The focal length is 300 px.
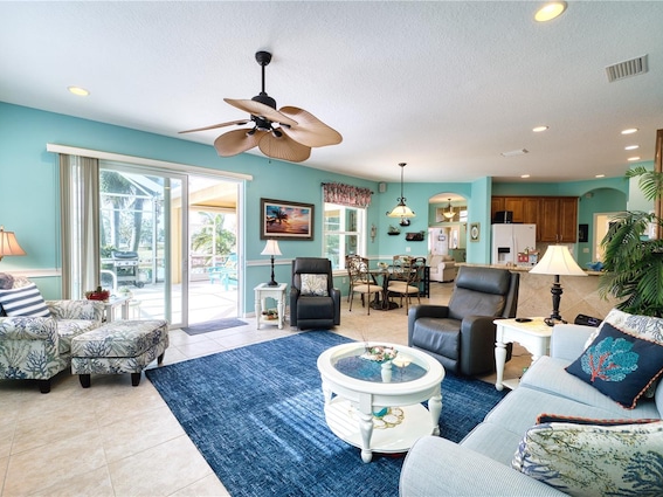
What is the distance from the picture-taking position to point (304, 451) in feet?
5.85

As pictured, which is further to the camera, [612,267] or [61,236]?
[61,236]

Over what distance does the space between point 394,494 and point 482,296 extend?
7.16ft

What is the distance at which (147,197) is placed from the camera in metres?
3.90

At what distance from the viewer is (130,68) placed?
237 centimetres

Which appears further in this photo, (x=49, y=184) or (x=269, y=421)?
(x=49, y=184)

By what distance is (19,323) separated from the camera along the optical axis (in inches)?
88.5

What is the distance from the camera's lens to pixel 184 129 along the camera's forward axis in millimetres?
3737

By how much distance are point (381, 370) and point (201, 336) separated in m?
2.81

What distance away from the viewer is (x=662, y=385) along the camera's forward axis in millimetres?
1514

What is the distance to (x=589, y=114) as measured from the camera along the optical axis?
3338 mm

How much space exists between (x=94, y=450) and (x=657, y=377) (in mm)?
3015

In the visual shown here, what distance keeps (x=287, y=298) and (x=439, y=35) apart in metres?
4.00

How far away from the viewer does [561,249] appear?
2.56 metres

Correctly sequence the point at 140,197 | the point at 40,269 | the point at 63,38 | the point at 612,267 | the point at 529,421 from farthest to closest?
the point at 140,197 → the point at 40,269 → the point at 612,267 → the point at 63,38 → the point at 529,421

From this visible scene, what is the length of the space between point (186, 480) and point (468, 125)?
4.14 metres

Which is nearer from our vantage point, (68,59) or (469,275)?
(68,59)

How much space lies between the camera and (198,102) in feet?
9.81

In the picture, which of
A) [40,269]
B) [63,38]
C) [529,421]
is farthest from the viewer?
[40,269]

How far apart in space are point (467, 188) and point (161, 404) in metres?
7.17

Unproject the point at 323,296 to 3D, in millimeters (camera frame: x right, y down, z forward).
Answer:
(-134, 705, 4464)

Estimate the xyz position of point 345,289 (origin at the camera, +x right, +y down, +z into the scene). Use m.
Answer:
(0.29, 0.90, 6.68)

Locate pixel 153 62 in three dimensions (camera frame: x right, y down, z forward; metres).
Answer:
(-1.39, -1.45, 2.30)
